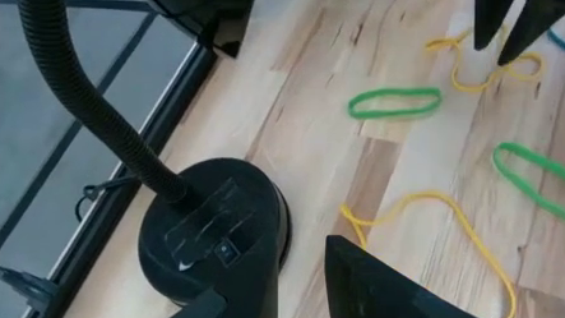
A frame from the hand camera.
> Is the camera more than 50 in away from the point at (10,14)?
yes
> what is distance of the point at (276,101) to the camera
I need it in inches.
15.9 in
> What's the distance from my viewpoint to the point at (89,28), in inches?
90.9 in
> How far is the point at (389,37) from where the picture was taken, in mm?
402 mm
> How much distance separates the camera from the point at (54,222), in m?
1.576 m
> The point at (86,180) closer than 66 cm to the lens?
no
